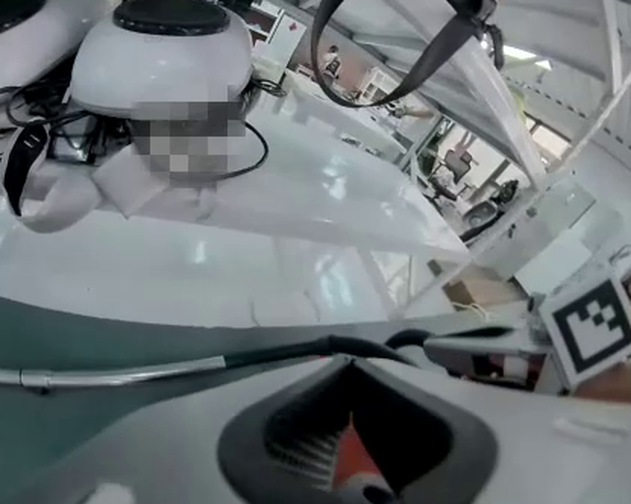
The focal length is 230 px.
quick check: the spot at [340, 339] or the spot at [285, 63] closer to cam? Answer: the spot at [340, 339]
Give me the depth of the spot at [270, 166]. Answer: approx. 46.5 cm
Does the spot at [261, 195] sit beyond the 93 cm mark from the camera? Return a boolean. Answer: false
farther from camera: the spot at [187, 331] than the spot at [405, 204]? Return a boolean. Answer: false
